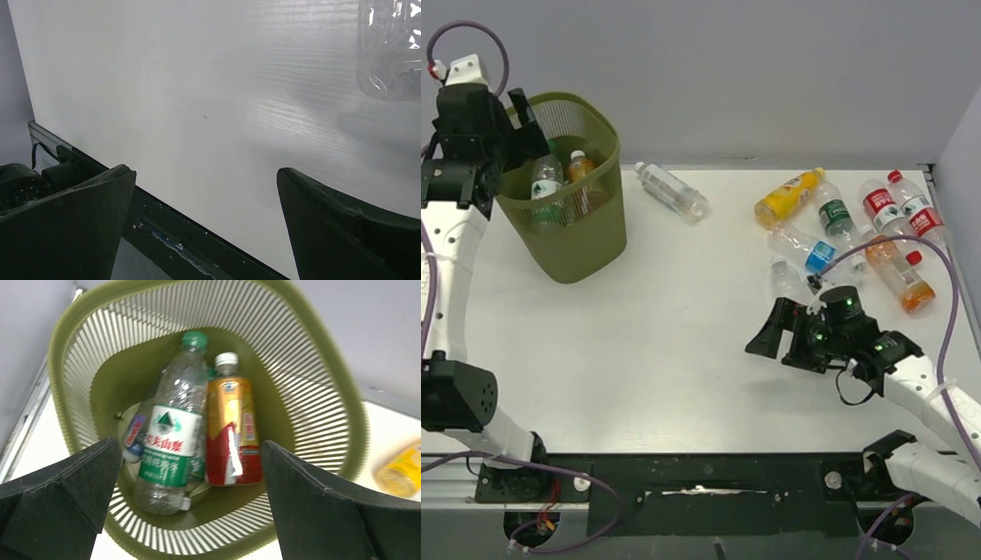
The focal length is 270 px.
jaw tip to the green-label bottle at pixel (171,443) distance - 194 mm
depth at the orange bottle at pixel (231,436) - 334 mm
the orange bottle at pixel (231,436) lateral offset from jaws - 46 mm right
